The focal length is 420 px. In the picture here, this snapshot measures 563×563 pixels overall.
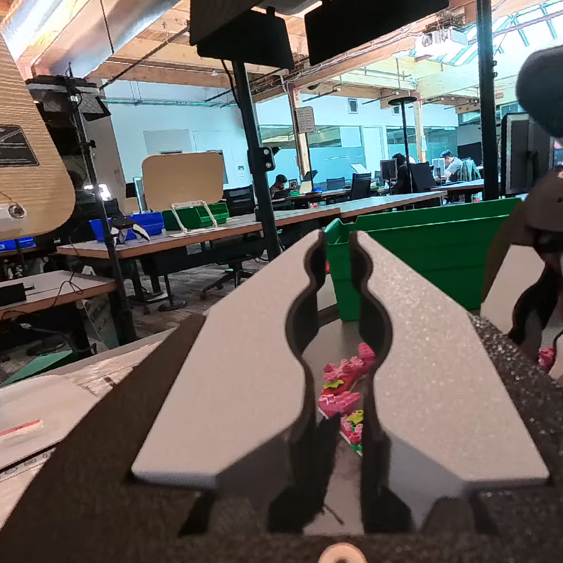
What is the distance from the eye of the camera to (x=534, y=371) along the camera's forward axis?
76mm

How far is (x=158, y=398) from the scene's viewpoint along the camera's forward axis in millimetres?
80

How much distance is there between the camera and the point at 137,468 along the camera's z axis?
68 mm

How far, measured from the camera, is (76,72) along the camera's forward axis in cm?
507.9

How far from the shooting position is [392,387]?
0.249 ft

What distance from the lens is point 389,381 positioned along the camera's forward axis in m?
0.077

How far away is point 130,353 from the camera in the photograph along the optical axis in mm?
499

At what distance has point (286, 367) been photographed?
83 millimetres

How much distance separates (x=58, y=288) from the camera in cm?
167.3
